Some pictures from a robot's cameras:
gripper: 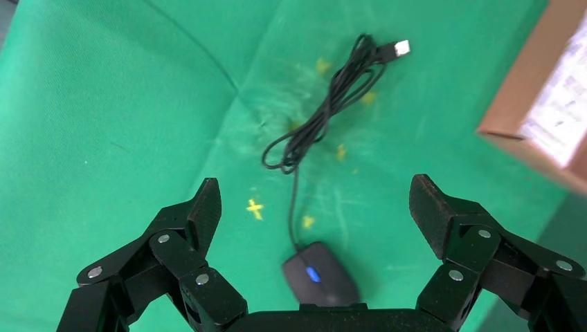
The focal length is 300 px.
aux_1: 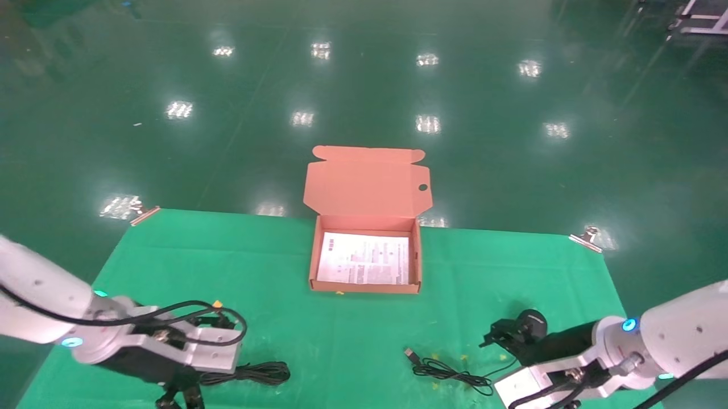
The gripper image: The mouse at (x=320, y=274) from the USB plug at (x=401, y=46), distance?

235 mm

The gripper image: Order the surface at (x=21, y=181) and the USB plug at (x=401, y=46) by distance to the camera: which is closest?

The surface at (x=21, y=181)

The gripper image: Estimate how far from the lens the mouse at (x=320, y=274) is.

306 mm

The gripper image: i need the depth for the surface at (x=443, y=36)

295 mm

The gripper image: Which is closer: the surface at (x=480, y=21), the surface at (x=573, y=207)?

The surface at (x=480, y=21)

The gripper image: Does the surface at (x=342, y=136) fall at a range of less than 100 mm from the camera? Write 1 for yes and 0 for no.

0

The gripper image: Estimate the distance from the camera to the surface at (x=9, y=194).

233 mm

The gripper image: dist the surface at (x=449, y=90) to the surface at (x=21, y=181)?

393 mm

